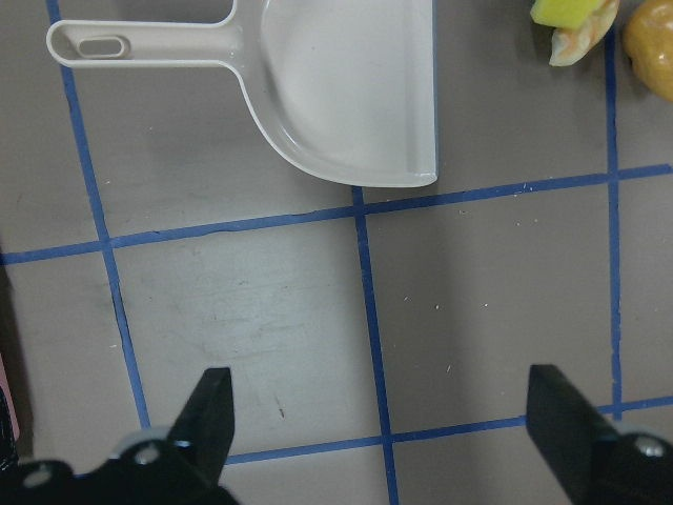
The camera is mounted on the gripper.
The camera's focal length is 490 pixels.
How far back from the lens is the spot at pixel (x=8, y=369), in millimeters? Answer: 477 millimeters
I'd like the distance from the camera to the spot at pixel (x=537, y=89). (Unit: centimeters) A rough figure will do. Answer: 44 centimeters
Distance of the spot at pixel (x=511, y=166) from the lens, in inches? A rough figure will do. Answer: 18 inches
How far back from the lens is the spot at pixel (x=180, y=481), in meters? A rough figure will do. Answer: 0.09 meters
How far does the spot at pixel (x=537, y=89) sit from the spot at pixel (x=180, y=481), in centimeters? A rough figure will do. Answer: 45 centimeters
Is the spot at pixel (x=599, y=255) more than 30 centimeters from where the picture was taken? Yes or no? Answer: Yes
